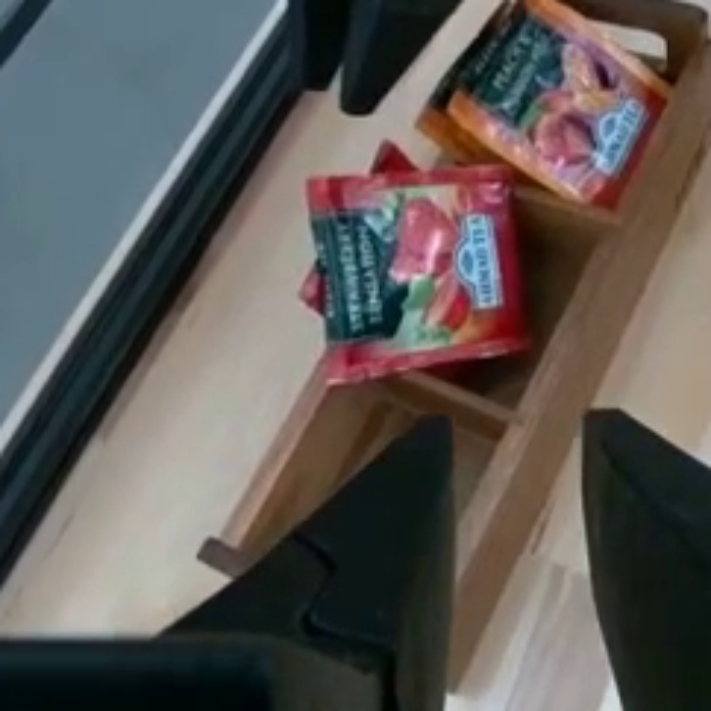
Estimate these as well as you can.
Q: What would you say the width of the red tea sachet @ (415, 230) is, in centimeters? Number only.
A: 7
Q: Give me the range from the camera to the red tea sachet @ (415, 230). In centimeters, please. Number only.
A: 31
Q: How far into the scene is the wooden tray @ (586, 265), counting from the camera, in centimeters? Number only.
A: 34
